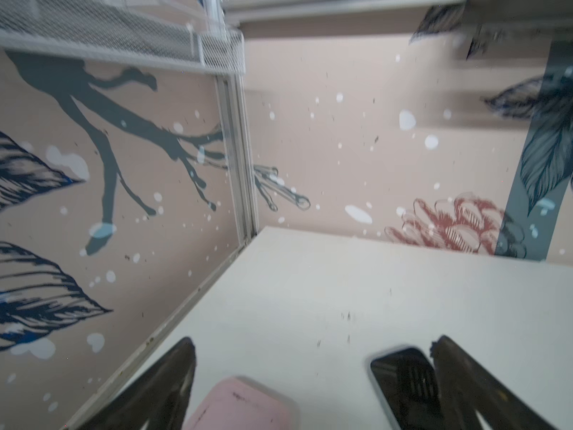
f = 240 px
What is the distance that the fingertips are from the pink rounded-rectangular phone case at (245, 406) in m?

Close to 0.19 metres.

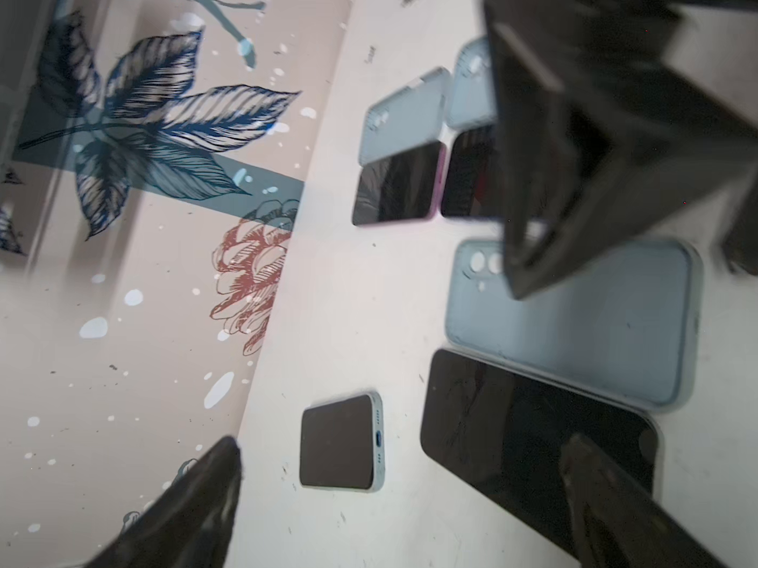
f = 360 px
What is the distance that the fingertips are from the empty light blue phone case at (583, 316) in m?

Close to 0.15 metres.

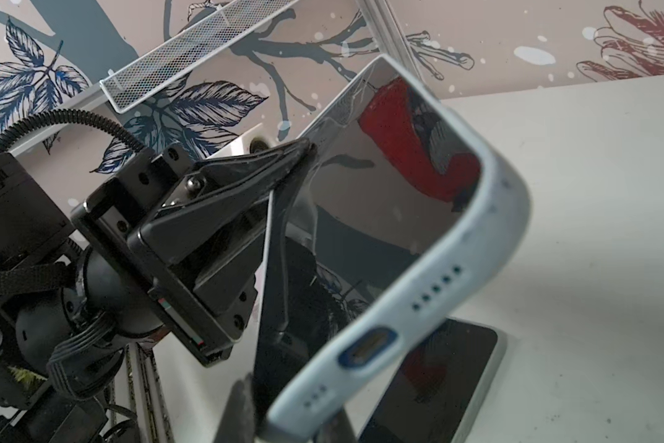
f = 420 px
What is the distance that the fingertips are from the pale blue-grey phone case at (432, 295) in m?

Close to 0.05 metres.

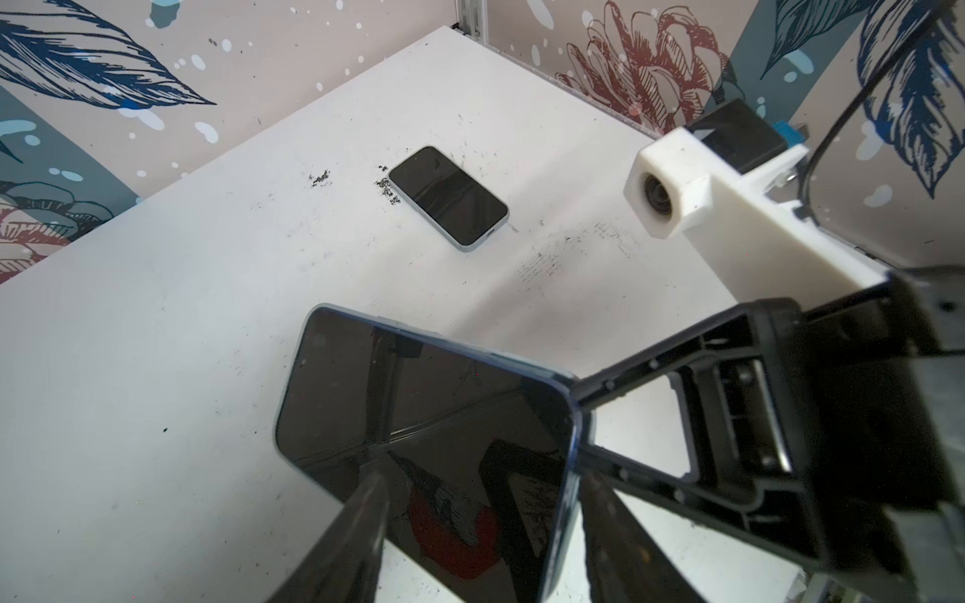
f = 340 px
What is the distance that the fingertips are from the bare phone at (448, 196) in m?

Close to 0.34 metres.

